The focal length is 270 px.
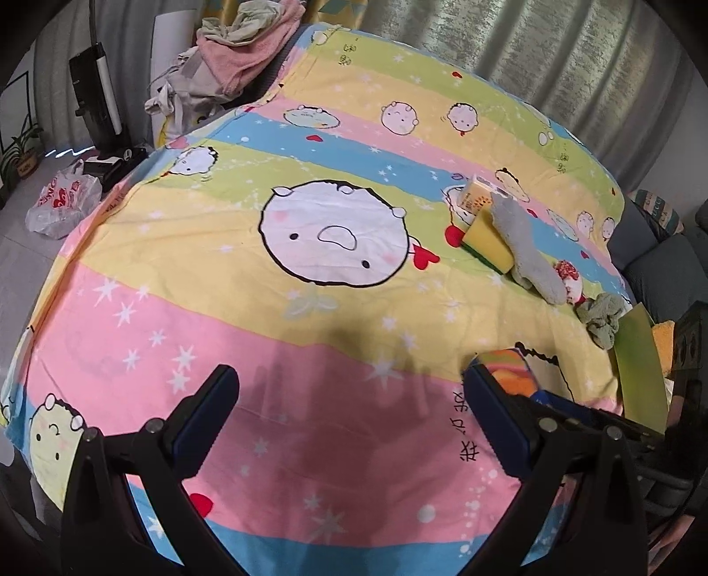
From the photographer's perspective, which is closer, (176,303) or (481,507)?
(481,507)

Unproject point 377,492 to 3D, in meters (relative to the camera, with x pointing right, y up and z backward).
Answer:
(0.013, -0.116, -0.124)

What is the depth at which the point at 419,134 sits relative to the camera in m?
0.477

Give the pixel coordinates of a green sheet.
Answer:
(641,367)

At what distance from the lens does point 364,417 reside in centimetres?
15.5

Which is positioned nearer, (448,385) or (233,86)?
(448,385)

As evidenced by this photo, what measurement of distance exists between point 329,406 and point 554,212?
2.156 feet

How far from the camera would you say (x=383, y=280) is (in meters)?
0.228

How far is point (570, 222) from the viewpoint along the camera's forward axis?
1.721ft

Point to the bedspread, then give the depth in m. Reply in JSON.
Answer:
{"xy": [309, 310], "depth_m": 0.191}

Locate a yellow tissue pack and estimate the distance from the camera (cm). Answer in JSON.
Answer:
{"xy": [475, 197], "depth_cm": 32.0}

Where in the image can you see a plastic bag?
[62, 204]

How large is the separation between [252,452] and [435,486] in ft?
0.363

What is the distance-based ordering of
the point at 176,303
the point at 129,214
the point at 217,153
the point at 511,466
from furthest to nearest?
the point at 217,153
the point at 129,214
the point at 176,303
the point at 511,466

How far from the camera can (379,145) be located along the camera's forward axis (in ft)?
1.330

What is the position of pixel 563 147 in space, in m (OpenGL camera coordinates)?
(0.539, 0.368, -0.469)

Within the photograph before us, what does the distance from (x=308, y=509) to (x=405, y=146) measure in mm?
510

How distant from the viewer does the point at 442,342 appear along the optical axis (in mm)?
206

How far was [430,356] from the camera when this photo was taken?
0.195 metres

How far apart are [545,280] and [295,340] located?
0.897 ft

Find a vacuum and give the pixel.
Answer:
(99,97)

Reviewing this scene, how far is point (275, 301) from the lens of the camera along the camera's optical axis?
18.7 centimetres
